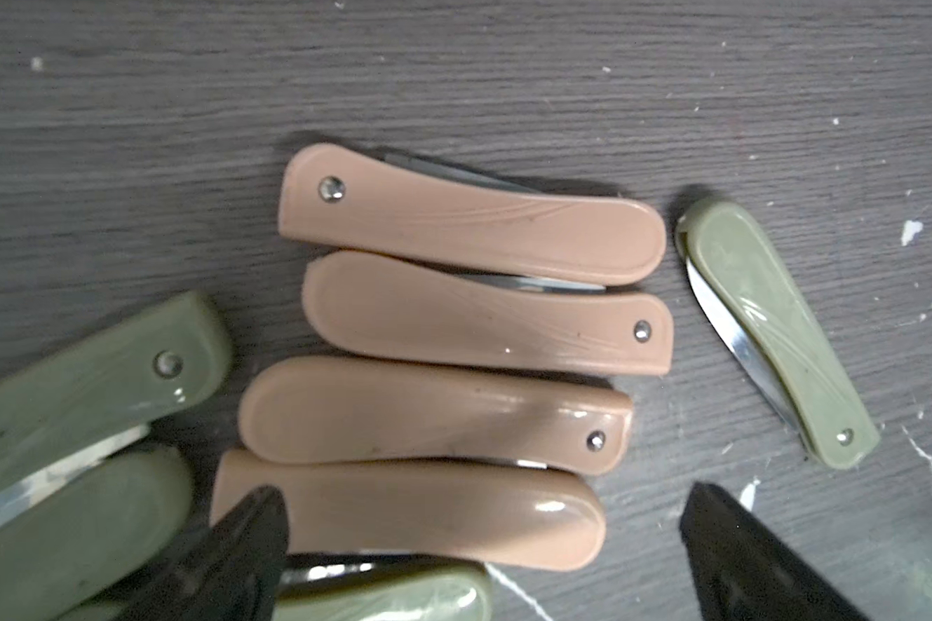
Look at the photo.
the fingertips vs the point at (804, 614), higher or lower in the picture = higher
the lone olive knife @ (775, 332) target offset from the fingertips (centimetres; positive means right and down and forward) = 8.9, -0.4, 5.2
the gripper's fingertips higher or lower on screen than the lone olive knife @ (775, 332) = lower
